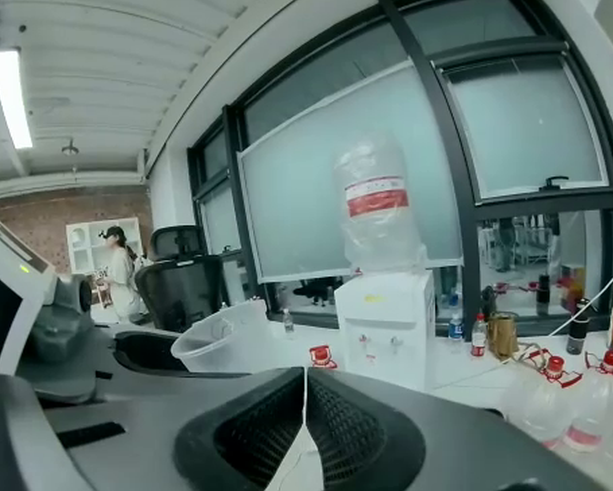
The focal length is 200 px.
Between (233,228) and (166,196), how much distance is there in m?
1.17

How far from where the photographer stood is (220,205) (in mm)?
2141

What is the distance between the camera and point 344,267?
1.34 meters

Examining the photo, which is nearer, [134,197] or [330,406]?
[330,406]

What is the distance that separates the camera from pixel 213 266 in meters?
1.18

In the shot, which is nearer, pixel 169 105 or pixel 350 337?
pixel 350 337

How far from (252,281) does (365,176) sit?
147.9 centimetres

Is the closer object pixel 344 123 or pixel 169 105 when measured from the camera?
pixel 344 123

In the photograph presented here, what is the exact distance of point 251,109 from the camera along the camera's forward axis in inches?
70.70

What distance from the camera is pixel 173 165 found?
223.5cm

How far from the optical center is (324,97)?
52.06 inches

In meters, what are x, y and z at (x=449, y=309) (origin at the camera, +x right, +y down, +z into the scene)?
(0.953, 0.403, 1.134)

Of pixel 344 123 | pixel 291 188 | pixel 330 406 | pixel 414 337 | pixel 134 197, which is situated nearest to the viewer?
pixel 330 406

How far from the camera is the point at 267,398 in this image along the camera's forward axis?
0.07 m

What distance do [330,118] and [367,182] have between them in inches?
37.15

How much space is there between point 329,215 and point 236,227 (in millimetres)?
1065

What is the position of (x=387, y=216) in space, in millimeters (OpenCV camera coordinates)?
(241, -91, 588)

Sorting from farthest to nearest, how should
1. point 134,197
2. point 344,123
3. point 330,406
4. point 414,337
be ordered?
point 134,197 → point 344,123 → point 414,337 → point 330,406

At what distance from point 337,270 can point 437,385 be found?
2.970ft

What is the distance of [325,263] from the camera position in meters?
1.42

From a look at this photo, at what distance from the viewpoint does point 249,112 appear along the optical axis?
1.81 meters

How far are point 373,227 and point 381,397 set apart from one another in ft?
1.90

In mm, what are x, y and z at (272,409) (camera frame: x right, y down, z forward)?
(-15, 69, 69)
